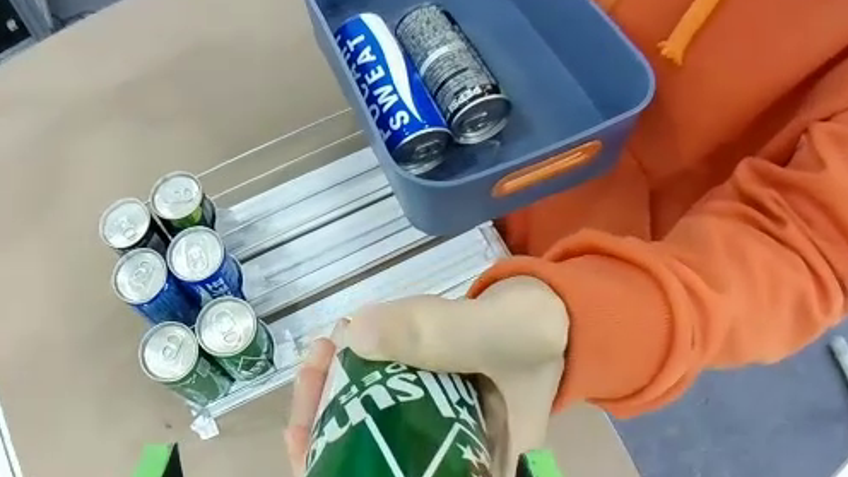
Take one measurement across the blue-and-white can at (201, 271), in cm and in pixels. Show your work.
Physical size ≈ 4.8 cm
Edges: (183, 284), (228, 253)
Size in pixels = √((228 − 183)² + (284 − 253)²) = 55 px
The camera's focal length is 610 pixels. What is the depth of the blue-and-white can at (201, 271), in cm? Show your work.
Distance = focal length × physical size ÷ size in pixels = 610 × 4.8 ÷ 55 = 53.2 cm
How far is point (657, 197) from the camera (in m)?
0.476
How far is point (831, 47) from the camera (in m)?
0.283
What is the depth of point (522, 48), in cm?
47.2
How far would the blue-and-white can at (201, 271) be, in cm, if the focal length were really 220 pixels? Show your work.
Distance = focal length × physical size ÷ size in pixels = 220 × 4.8 ÷ 55 = 19.2 cm
